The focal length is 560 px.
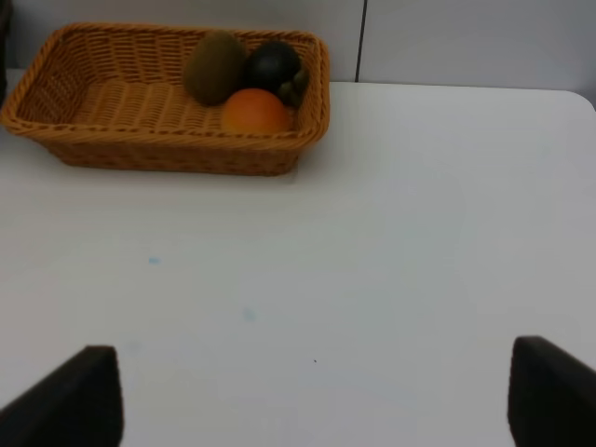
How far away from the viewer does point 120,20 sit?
0.712 metres

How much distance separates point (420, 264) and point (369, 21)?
32.7 cm

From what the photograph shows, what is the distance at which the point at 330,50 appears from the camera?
0.721m

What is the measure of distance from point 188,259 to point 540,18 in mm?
500

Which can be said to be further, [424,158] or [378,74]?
[378,74]

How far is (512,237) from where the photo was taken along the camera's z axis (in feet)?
1.807

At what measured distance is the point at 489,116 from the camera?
2.259 feet

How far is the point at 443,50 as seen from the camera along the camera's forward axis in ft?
2.320

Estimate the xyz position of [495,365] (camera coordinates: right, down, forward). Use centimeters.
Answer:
(16.1, 11.1, 45.6)

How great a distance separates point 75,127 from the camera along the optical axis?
0.554 m

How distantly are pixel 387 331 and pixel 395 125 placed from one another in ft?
0.963

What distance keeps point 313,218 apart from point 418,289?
0.420 ft

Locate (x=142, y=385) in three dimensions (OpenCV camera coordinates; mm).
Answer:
(-119, 123, 440)

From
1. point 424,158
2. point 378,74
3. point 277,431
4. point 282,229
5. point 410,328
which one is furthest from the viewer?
point 378,74

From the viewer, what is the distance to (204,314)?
0.485 meters

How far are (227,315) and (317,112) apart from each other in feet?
0.759

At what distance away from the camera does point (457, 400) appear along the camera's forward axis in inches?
17.12

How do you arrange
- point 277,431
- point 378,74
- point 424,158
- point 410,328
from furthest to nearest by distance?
point 378,74, point 424,158, point 410,328, point 277,431

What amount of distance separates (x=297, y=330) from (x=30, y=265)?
25.4cm

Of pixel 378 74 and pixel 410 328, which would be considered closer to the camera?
pixel 410 328

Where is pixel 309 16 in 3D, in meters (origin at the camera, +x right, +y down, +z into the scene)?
(0.017, -0.257, 0.690)

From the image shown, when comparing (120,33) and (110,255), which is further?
(120,33)

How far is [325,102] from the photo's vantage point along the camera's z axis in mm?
591
